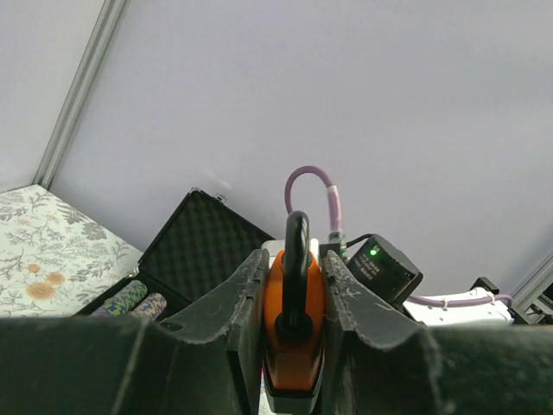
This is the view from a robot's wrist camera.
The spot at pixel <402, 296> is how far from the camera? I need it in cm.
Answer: Roughly 33.8 centimeters
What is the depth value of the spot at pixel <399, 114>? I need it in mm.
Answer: Roughly 727 millimeters
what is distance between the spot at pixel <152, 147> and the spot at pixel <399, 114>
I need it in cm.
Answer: Roughly 53.3 centimeters
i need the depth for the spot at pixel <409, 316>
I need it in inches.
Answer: Roughly 16.8 inches
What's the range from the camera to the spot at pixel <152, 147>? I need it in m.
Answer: Roughly 0.838 meters
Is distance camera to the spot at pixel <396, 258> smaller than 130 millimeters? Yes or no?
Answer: No
